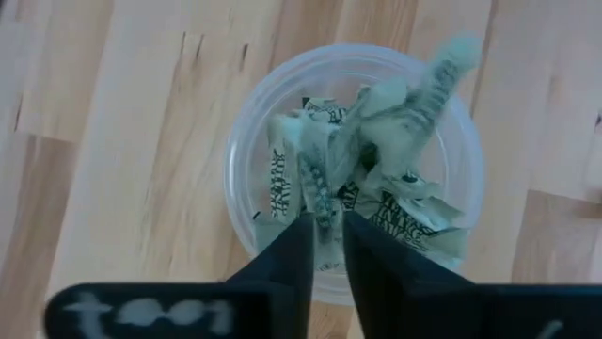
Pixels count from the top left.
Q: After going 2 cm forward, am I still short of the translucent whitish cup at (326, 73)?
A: Yes.
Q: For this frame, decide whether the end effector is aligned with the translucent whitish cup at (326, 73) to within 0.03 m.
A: No.
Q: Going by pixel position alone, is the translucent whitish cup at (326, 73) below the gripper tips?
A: No.
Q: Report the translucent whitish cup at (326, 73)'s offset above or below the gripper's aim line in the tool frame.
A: Up by 5.1 cm.
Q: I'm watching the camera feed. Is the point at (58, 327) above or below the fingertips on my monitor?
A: Below.
